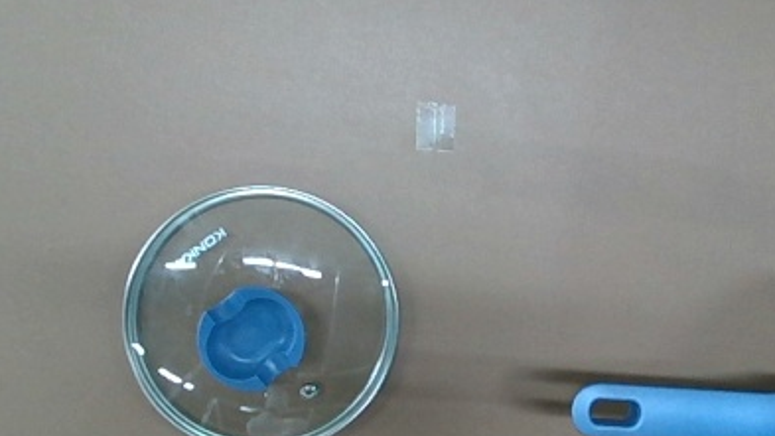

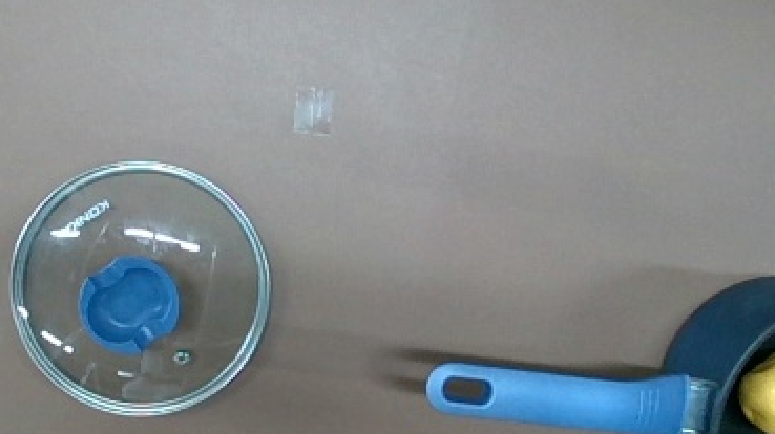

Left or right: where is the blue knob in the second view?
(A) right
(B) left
B

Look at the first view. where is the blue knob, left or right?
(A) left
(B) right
A

